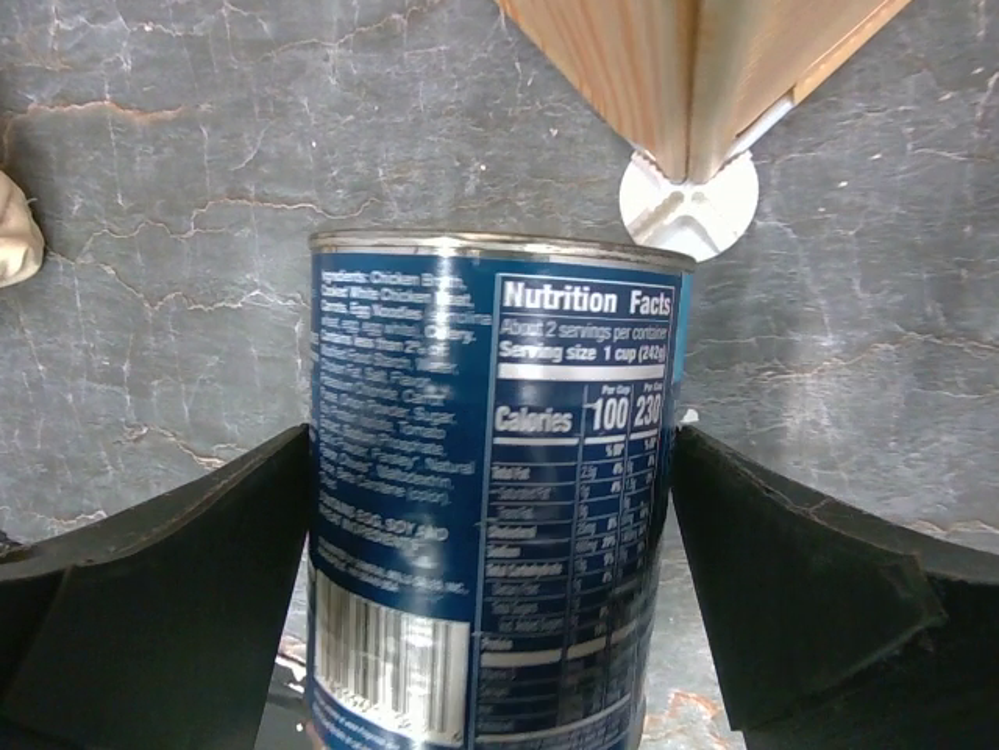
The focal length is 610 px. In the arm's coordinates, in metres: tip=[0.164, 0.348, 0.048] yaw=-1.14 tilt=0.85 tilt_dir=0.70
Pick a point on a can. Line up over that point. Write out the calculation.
Can: at (497, 371)
Where the gripper would land: (491, 445)
Gap right in the image ≈ 0.014 m
Gap up in the image ≈ 0.022 m
Image right, in the arm's axes = (cos(yaw), sin(yaw)) = (cos(-1.14), sin(-1.14)) = (0.418, -0.909)
Image up, in the arm's axes = (-sin(yaw), cos(yaw)) = (0.909, 0.418)
Move = gap right × image right + gap up × image up = 0.014 × (0.418, -0.909) + 0.022 × (0.909, 0.418) = (0.026, -0.004) m
Target = tip + move = (0.164, 0.348) + (0.026, -0.004) = (0.190, 0.344) m
Distance to move = √(0.026² + (-0.004)²) = 0.026 m
Lined up before moving (within 0.02 m)? 0.026 ≥ 0.02, so no
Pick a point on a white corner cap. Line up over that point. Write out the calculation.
White corner cap: at (692, 219)
Where the gripper would land: (491, 445)
Gap right in the image ≈ 0.046 m
Gap up in the image ≈ 0.057 m
Image right, in the arm's axes = (cos(yaw), sin(yaw)) = (cos(-1.14), sin(-1.14)) = (0.418, -0.909)
Image up, in the arm's axes = (-sin(yaw), cos(yaw)) = (0.909, 0.418)
Move = gap right × image right + gap up × image up = 0.046 × (0.418, -0.909) + 0.057 × (0.909, 0.418) = (0.071, -0.018) m
Target = tip + move = (0.164, 0.348) + (0.071, -0.018) = (0.235, 0.330) m
Distance to move = √(0.071² + (-0.018)²) = 0.073 m
Lined up before moving (within 0.02 m)? 0.073 ≥ 0.02, so no
